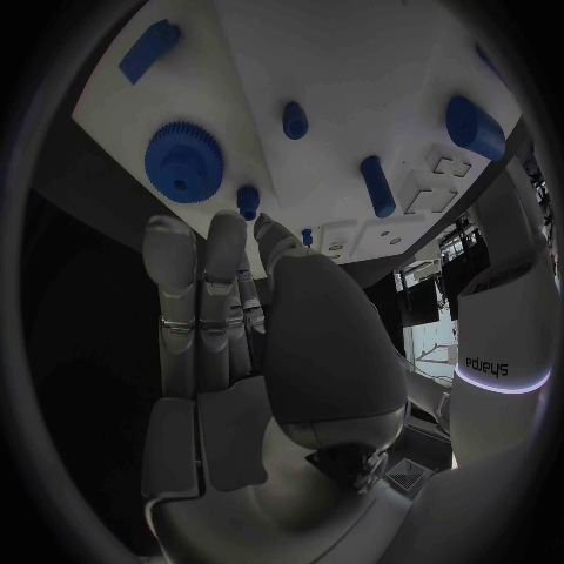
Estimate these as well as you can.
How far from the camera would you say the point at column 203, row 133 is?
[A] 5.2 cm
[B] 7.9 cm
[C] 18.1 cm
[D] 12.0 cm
[B] 7.9 cm
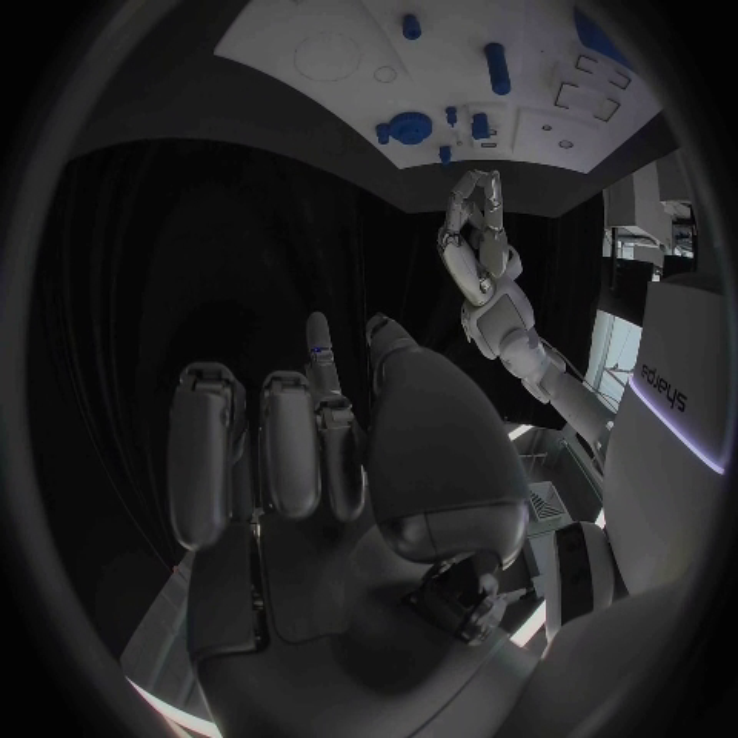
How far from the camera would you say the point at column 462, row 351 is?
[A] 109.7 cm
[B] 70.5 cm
[A] 109.7 cm
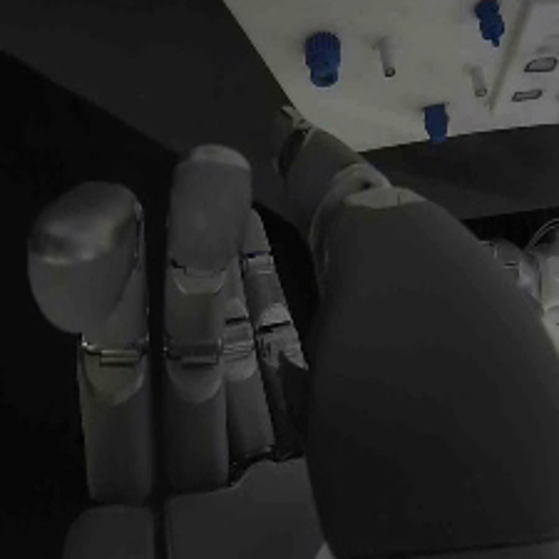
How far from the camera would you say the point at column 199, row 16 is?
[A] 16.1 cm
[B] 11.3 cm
[A] 16.1 cm
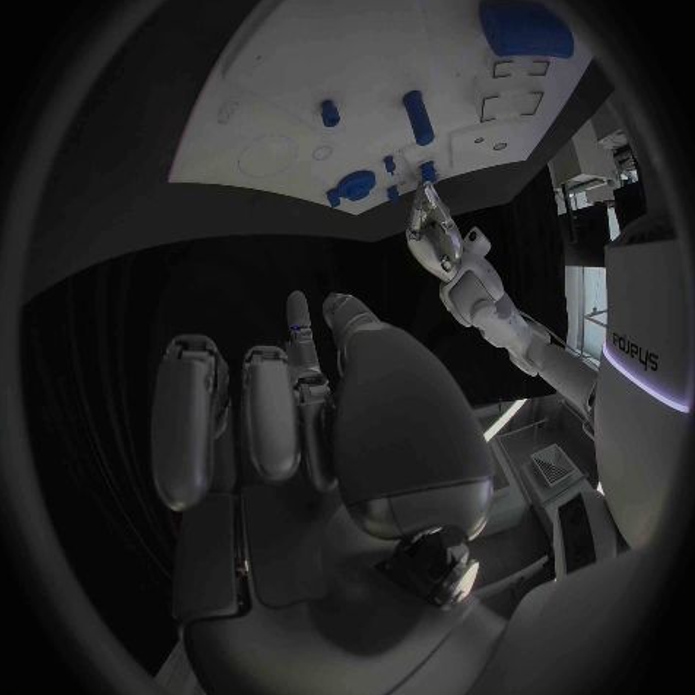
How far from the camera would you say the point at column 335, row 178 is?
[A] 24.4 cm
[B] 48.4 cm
[A] 24.4 cm
